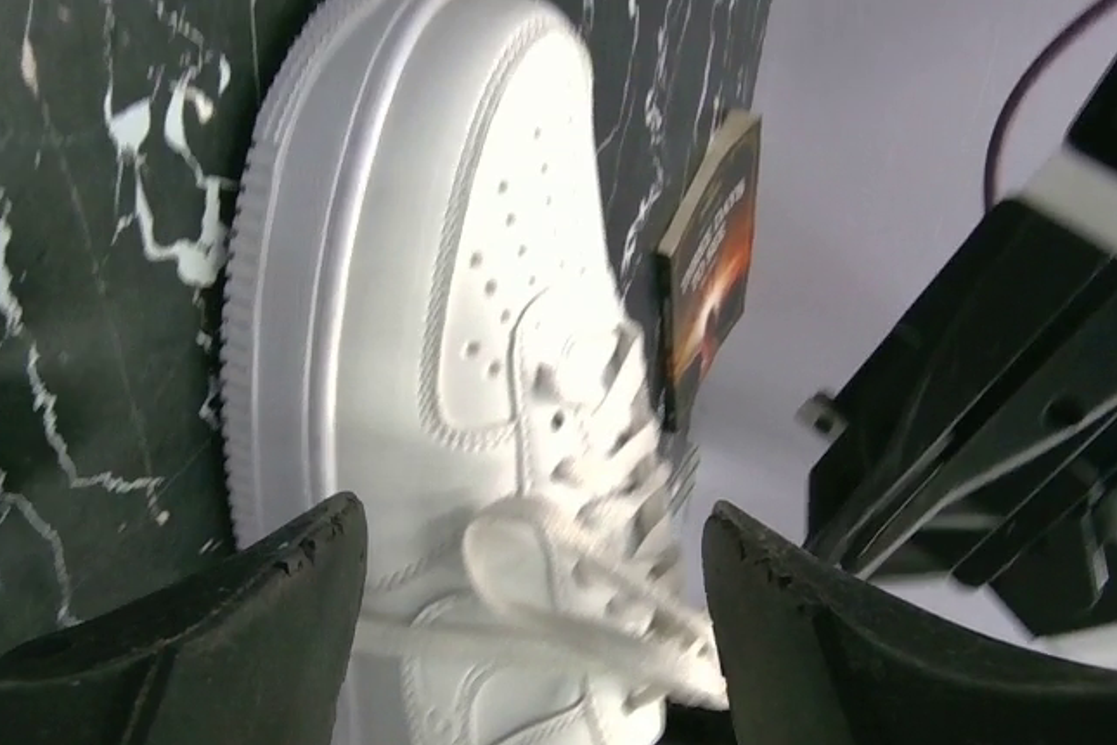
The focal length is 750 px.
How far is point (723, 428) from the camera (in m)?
0.745
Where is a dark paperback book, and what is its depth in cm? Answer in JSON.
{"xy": [705, 248], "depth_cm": 53.5}
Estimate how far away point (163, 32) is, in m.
0.138
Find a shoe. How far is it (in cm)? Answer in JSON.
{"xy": [435, 375], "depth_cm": 16.7}
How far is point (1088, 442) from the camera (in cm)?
21.5
